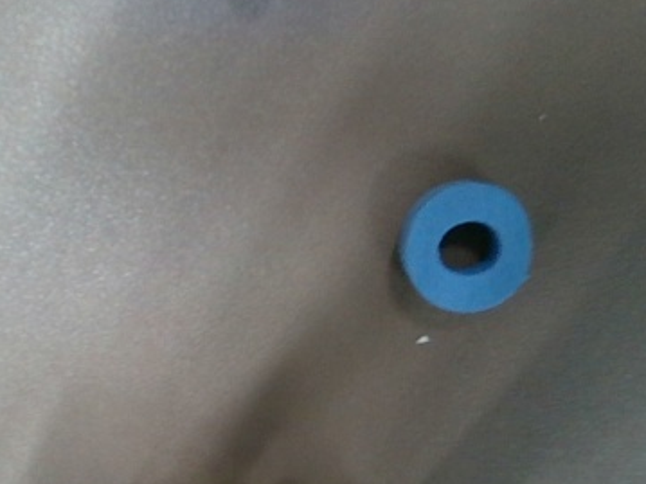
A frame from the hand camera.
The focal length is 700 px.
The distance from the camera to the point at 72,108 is 0.130 m.
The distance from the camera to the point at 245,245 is 0.137 m.
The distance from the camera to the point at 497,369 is 0.146 m.
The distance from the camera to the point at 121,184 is 0.133 m.
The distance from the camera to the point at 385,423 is 0.146 m.
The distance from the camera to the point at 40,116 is 0.130 m.
